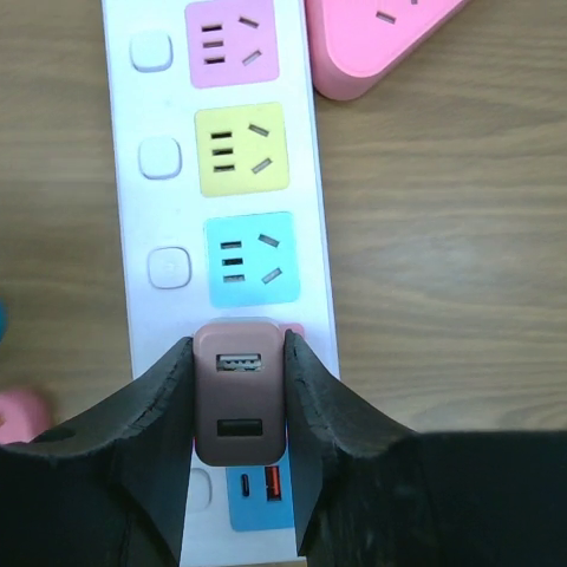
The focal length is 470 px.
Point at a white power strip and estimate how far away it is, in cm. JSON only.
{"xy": [132, 177], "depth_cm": 17.3}
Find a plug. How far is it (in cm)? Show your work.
Position in the image: (239, 416)
Edges: (239, 321), (239, 466)
Apparent size = 466 - 321 = 145 px
True size: about 4.0 cm
Depth = focal length * true size / apparent size = 470 * 4.0 / 145 = 13.0 cm
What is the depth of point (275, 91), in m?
0.17
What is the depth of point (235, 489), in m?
0.17
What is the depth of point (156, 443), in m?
0.08
